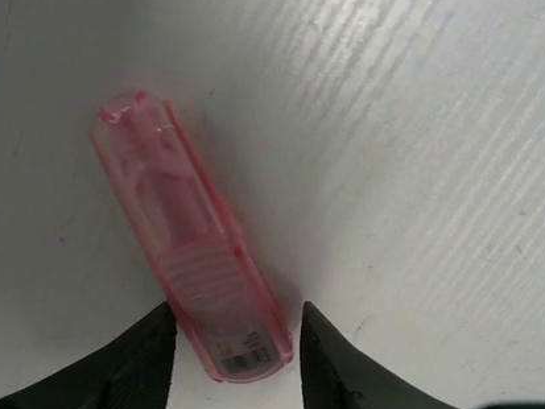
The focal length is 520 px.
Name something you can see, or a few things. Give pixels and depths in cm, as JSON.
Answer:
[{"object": "tiny printed label", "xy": [247, 348], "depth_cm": 13.0}, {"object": "pink stick", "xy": [189, 247], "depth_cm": 12.0}]

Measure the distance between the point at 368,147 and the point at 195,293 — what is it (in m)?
0.057

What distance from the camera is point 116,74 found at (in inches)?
4.69

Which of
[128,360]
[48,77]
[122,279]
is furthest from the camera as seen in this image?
[122,279]

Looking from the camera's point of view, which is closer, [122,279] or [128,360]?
[128,360]

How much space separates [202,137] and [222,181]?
0.012m

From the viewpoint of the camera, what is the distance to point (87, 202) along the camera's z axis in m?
0.130

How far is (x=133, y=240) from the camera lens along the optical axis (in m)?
0.136

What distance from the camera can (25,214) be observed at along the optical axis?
130 mm

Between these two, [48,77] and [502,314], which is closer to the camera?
[48,77]

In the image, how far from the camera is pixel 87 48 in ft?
0.381

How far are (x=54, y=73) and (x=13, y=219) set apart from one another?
39 mm

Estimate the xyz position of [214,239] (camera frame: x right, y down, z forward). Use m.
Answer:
(-0.014, 0.008, 0.120)

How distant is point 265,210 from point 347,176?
0.90 inches

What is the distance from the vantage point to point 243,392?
0.162 metres

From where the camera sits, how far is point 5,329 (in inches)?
5.63

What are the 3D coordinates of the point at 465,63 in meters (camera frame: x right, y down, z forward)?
(0.046, -0.033, 0.127)

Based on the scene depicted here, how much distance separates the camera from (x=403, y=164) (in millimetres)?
136
